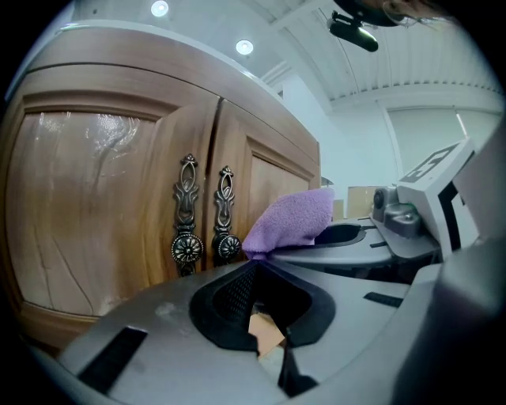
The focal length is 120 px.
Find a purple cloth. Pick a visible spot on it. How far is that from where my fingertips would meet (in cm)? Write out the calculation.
Where the fingertips would meet: pixel (263, 256), depth ≈ 11.0 cm
Purple cloth: pixel (292, 221), depth ≈ 9.7 cm
Forward = object depth - fingertip depth = 9.7 - 11.0 = -1.3 cm
Right of the fingertips ≈ 2.3 cm
Down from the fingertips ≈ -3.7 cm
Distance = sqrt(forward^2 + right^2 + down^2) = sqrt((-1.3)^2 + 2.3^2 + (-3.7)^2) = 4.5 cm
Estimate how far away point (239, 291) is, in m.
0.074
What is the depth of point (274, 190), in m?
0.176
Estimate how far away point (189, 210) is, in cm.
8.9
